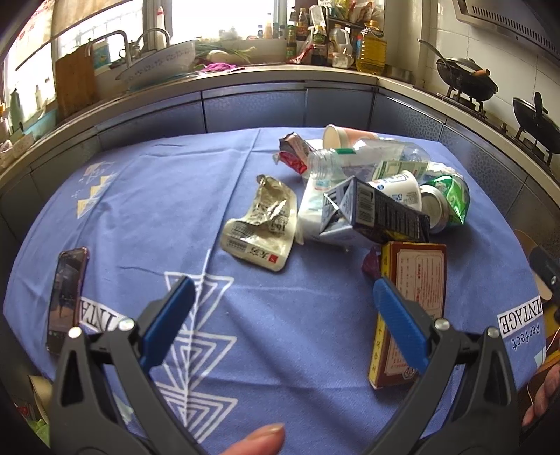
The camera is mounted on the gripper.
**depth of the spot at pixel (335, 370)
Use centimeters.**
It's about 15.0 centimeters away.

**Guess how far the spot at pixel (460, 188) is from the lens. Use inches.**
That's 9.1 inches.

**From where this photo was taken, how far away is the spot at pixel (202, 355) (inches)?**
It's about 6.2 inches away.

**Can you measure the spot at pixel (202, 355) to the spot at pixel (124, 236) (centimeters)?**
Straight line: 19.8 centimeters.

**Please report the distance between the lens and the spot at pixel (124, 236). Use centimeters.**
24.2 centimeters from the camera.

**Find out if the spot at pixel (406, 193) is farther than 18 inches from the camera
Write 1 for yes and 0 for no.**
0

